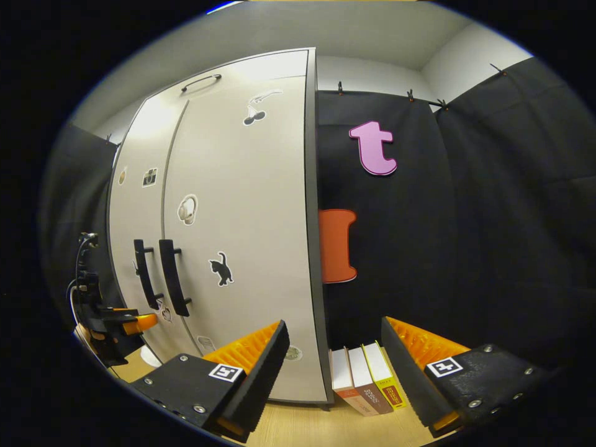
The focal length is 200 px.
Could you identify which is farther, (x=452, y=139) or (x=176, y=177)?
(x=452, y=139)

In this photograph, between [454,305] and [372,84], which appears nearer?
[454,305]

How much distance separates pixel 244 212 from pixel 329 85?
0.975 meters

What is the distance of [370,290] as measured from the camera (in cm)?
70.8

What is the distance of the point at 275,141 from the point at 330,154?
51.5cm

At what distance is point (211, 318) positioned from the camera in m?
0.290

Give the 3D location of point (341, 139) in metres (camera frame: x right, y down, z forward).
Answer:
(0.169, -0.400, 0.751)

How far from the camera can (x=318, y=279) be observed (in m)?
0.284

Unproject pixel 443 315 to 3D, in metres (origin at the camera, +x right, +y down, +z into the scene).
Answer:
(0.660, 0.497, 0.645)

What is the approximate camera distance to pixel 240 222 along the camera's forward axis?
289 millimetres

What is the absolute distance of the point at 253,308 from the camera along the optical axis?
0.285 metres

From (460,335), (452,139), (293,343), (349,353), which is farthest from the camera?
(452,139)

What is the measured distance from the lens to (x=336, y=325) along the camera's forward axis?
2.337ft

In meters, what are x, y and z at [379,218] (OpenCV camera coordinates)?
(0.316, -0.025, 0.722)

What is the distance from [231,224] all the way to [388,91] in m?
1.133

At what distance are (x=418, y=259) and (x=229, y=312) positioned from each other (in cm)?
72.8

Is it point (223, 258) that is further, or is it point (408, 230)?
point (408, 230)

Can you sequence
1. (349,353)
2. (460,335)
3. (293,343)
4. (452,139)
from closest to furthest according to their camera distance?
(293,343) → (349,353) → (460,335) → (452,139)

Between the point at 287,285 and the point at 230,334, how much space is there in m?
0.157

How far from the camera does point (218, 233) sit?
0.955 ft

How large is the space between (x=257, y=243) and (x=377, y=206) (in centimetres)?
58.3

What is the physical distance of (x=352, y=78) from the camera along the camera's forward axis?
31.99 inches

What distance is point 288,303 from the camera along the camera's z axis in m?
0.284
